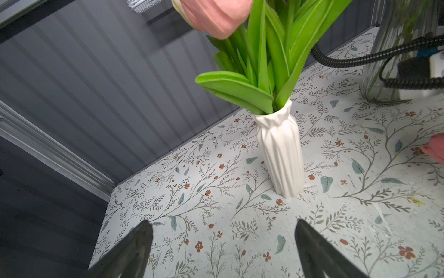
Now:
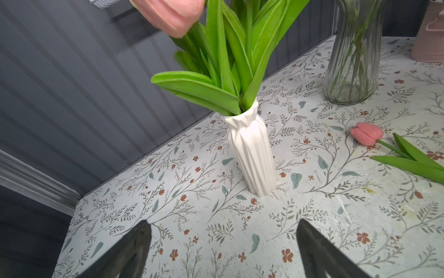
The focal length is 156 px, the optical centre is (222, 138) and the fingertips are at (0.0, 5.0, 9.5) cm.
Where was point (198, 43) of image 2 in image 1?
[236, 43]
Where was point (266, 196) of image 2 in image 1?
[292, 198]
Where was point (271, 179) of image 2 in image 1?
[299, 181]
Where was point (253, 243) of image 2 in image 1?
[278, 244]
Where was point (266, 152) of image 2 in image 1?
[296, 152]
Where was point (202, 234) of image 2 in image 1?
[226, 230]
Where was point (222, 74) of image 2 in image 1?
[260, 73]
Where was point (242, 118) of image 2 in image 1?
[274, 117]
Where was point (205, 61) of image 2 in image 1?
[241, 61]
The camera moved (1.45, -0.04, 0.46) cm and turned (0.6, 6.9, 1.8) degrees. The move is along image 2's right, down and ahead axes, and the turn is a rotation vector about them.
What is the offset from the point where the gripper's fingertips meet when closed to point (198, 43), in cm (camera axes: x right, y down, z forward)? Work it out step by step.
Same point in image 1: (236, 43)
Lens distortion: small
Corrected for the turn = (236, 43) rotated by (-0.6, -6.9, -1.8) degrees = (214, 45)
Disparity in x = 214 − 198 = 16 px
Pixels from centre = 214 − 222 = -8 px
Depth = (focal length × move right − pixels from centre × move ahead) ÷ disparity = (156 × 1.45 − (-8) × 0.46) ÷ 16 = (226.2 − (-3.68)) ÷ 16 = 229.88 ÷ 16 = 14.4 cm
Right of the camera ≈ -2.2 cm
Down from the camera ≈ -8.2 cm
Offset = (right, down, depth) − fingertips = (-2.2, -8.2, 14.4) − (0.0, 5.0, 9.5) = (-2.2, -13.2, 4.9) cm
Would closing now pinch that exact spot? no
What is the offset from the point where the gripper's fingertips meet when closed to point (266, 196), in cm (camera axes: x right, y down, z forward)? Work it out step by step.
Same point in image 1: (292, 198)
Lens distortion: small
Corrected for the turn = (292, 198) rotated by (-0.6, -6.9, -1.8) degrees = (272, 195)
Disparity in x = 272 − 266 = 6 px, too small to triangulate
Depth by eye ≈ 29.6 cm
Right of the camera ≈ 8.4 cm
Down from the camera ≈ 10.3 cm
Offset = (right, down, depth) − fingertips = (8.4, 10.3, 29.6) − (0.0, 5.0, 9.5) = (8.4, 5.3, 20.1) cm
Would closing now pinch that exact spot? no
